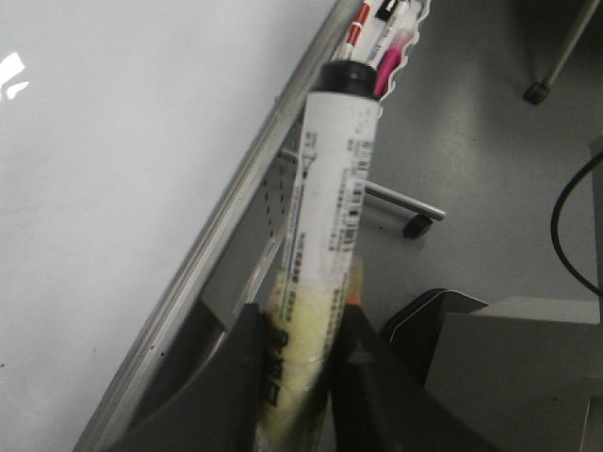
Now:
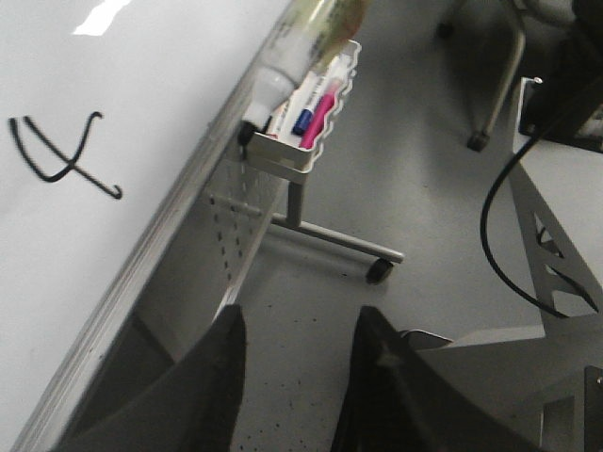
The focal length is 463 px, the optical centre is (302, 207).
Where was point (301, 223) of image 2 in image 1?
hidden
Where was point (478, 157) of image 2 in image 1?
[534, 111]
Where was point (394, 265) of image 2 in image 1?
[433, 221]
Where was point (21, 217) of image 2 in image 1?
[83, 211]
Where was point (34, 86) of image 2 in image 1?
[95, 61]
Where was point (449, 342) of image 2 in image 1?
[483, 305]
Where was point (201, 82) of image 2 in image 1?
[270, 49]
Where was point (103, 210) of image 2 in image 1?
[166, 199]
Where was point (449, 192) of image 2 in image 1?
[499, 148]
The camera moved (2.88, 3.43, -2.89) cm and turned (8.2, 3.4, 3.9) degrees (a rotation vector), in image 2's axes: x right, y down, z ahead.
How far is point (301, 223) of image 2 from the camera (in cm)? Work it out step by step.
Match in image 1: hidden, so can't triangulate
Depth ≈ 115.1 cm
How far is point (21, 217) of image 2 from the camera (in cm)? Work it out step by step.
Match in image 1: (83, 211)
Lens distortion: small
With the camera's turn undone = (83, 211) rotated by (-8.2, -3.4, -3.9) degrees = (48, 296)
Parallax in y = 296 - 217 = 79 px
Pixels from centre = 296 - 207 = 89 px
Depth = (focal length × move down - pixels from centre × move ahead) / parallax = (463 × 3.43 - 89 × (-2.89)) / 79 = (1588.09 - (-257.21)) / 79 = 1845.3 / 79 = 23.4 cm
